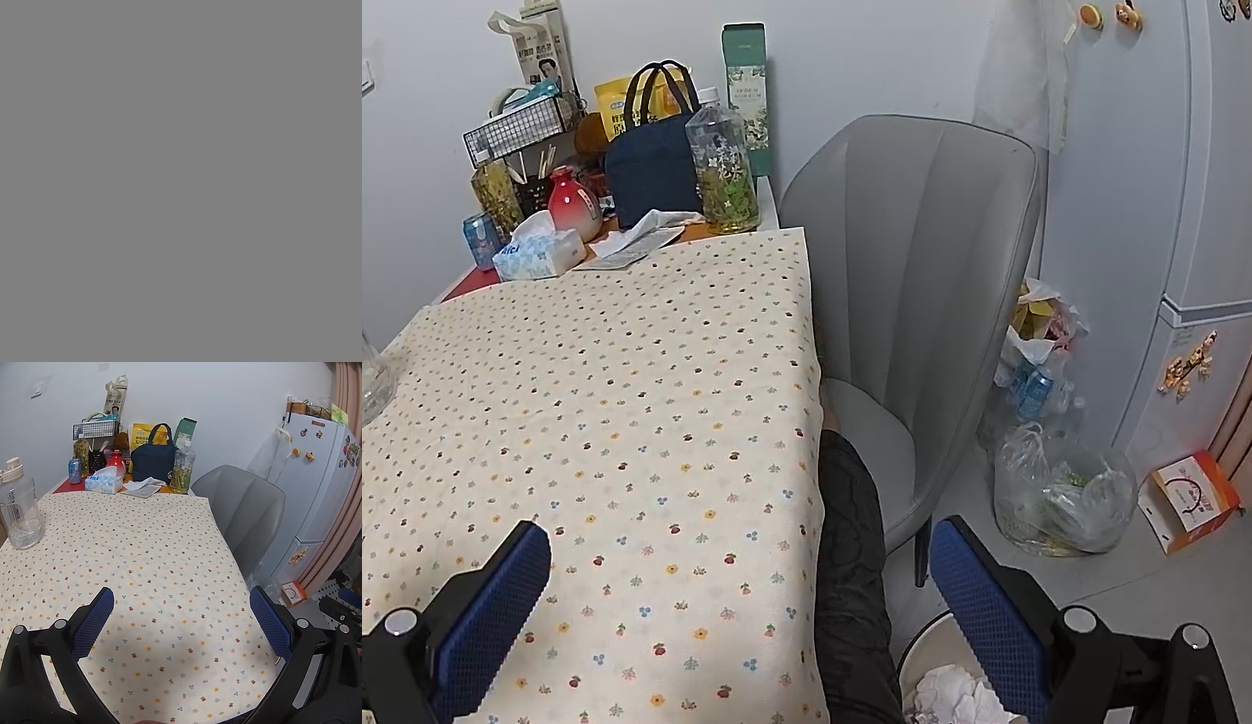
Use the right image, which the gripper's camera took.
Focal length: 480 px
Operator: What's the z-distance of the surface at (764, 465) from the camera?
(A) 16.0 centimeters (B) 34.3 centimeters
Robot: B
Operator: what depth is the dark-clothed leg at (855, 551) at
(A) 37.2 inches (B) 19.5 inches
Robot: B
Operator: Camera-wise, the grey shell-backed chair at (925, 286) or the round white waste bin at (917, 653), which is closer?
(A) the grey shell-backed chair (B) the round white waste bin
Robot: B
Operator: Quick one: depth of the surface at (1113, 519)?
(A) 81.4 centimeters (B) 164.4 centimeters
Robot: A
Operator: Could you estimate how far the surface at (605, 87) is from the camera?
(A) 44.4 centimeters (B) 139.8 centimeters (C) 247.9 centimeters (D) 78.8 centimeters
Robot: D
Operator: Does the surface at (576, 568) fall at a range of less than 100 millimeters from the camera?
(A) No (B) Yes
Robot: A
